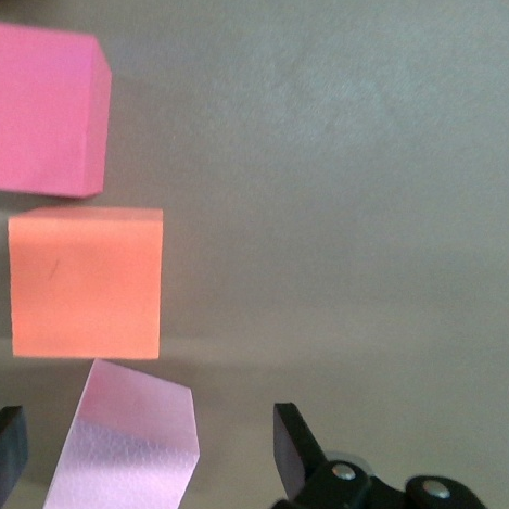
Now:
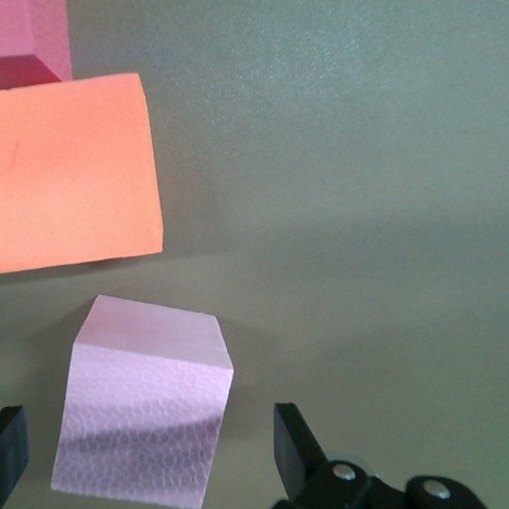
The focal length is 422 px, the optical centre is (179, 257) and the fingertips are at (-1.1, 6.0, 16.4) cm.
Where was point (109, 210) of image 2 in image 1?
[121, 322]
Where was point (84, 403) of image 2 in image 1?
[75, 464]
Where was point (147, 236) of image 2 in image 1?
[148, 345]
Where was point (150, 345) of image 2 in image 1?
[135, 424]
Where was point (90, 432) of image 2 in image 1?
[77, 488]
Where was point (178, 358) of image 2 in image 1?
[156, 440]
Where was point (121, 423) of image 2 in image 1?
[102, 484]
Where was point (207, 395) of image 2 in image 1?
[175, 472]
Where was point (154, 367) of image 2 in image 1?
[137, 445]
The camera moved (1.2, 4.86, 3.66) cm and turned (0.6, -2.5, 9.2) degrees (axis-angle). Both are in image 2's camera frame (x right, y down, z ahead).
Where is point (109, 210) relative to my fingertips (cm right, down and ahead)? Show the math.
Same point in image 1: (121, 322)
Lens distortion: small
With the camera's turn undone = (121, 322) rotated by (-0.6, 2.5, -9.2) degrees = (151, 333)
Disparity in y = 333 - 210 = 123 px
Pixels from centre = 333 - 257 = 76 px
Depth = (focal length × move down - pixels from centre × move ahead) / disparity = (422 × 4.86 - 76 × 3.66) / 123 = (2050.92 - 278.16) / 123 = 1772.76 / 123 = 14.4 cm
Right of the camera = (x - centre x) × depth / focal length = (109 - 179) × 14.4 / 422 = -2.4 cm
Down from the camera = (y - centre y) × depth / focal length = (210 - 257) × 14.4 / 422 = -1.6 cm
Offset = (right, down, depth) - fingertips = (-2.4, -1.6, 14.4) - (-1.1, 6.0, 16.4) = (-1.3, -7.6, -2.0) cm
Would the fingertips close on that exact spot? no
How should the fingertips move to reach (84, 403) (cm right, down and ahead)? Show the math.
Same point in image 1: (75, 464)
Lens distortion: small
With the camera's turn undone = (75, 464) rotated by (-0.6, 2.5, -9.2) degrees = (128, 480)
Disparity in y = 480 - 403 = 77 px
Pixels from centre = 480 - 257 = 223 px
Depth = (focal length × move down - pixels from centre × move ahead) / disparity = (422 × 4.86 - 223 × 3.66) / 77 = (2050.92 - 816.18) / 77 = 1234.74 / 77 = 16.0 cm
Right of the camera = (x - centre x) × depth / focal length = (84 - 179) × 16.0 / 422 = -3.6 cm
Down from the camera = (y - centre y) × depth / focal length = (403 - 257) × 16.0 / 422 = 5.5 cm
Offset = (right, down, depth) - fingertips = (-3.6, 5.5, 16.0) - (-1.1, 6.0, 16.4) = (-2.5, -0.5, -0.4) cm
Would the fingertips close on that exact spot? maybe
